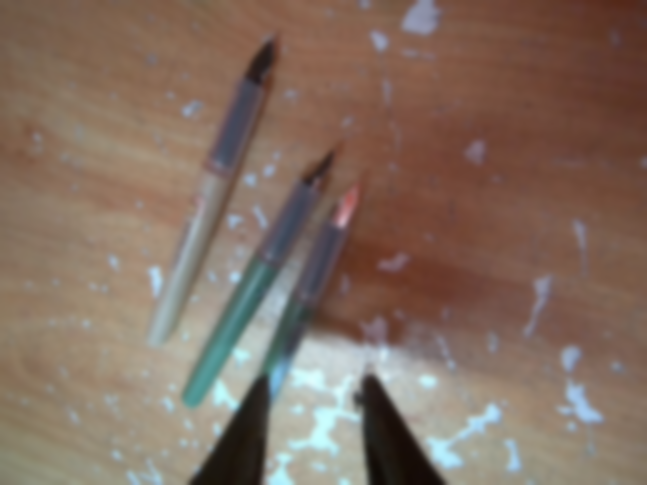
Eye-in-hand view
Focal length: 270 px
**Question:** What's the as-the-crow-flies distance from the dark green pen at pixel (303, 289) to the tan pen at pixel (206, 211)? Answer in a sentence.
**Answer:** The 3D distance between the dark green pen at pixel (303, 289) and the tan pen at pixel (206, 211) comes to 4.6 centimeters.

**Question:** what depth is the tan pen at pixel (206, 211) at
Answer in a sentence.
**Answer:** The scene depth at the tan pen at pixel (206, 211) is 10.2 centimeters.

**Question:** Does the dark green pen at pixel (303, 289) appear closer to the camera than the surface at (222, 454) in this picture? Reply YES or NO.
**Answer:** NO.

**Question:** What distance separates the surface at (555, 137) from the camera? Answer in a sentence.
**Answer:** Relative to the camera, the surface at (555, 137) sits at a depth of 8.7 centimeters.

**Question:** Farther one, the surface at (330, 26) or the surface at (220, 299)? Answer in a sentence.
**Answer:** Between the surface at (330, 26) and the surface at (220, 299), the greater distance from the camera belongs to the surface at (220, 299).

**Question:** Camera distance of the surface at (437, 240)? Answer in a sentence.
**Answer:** Along the camera's viewing axis, the surface at (437, 240) is 10.0 centimeters out.

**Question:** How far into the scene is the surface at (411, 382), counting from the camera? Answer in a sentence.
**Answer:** The depth of the surface at (411, 382) is 11.6 centimeters.

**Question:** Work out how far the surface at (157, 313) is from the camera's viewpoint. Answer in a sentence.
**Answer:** The surface at (157, 313) has a depth from the camera of 11.6 centimeters.

